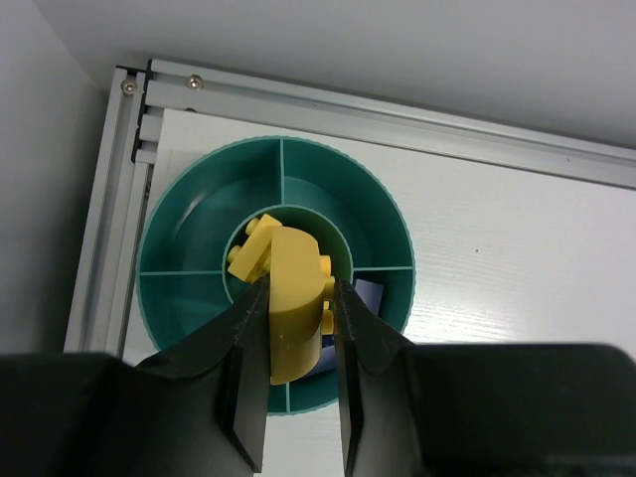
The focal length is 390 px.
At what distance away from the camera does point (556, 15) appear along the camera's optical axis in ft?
0.838

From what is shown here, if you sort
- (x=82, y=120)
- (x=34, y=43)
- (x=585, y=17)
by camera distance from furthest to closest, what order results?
(x=82, y=120) > (x=34, y=43) > (x=585, y=17)

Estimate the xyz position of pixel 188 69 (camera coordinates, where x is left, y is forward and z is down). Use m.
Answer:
(0.111, 0.322, -0.141)

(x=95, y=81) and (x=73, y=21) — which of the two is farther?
(x=95, y=81)

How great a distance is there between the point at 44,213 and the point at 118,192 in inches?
2.80

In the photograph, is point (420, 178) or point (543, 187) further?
point (543, 187)

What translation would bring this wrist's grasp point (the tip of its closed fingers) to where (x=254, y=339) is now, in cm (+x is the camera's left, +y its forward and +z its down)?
(1.1, -4.5, 0.8)

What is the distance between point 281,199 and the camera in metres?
0.219

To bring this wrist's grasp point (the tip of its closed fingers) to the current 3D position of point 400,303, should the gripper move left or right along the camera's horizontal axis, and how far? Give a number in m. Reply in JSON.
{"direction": "right", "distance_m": 0.053}

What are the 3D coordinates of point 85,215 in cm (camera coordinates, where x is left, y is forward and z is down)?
(23.8, 39.0, -2.4)

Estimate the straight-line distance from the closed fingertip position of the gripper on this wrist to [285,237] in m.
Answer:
0.023

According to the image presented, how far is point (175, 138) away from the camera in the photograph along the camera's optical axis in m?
0.299

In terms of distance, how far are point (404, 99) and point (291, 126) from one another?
0.115 m

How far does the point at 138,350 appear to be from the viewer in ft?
0.904

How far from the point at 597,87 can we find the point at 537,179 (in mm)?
84

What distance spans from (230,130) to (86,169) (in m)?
0.182

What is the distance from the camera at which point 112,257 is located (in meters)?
0.306

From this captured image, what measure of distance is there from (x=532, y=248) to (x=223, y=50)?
0.317m

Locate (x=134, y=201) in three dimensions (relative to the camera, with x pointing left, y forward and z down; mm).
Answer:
(148, 306, -30)

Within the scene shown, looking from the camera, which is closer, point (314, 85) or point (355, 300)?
point (355, 300)

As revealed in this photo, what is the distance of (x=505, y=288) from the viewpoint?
334 millimetres

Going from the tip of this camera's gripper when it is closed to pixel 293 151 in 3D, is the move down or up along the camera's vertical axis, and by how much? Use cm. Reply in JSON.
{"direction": "up", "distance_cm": 6.9}

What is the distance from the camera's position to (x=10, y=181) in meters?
0.281

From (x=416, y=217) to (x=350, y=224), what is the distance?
8.2 cm

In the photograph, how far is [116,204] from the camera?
12.37 inches

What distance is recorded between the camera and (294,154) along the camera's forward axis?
232mm

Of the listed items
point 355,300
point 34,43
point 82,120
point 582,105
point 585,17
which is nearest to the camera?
point 355,300
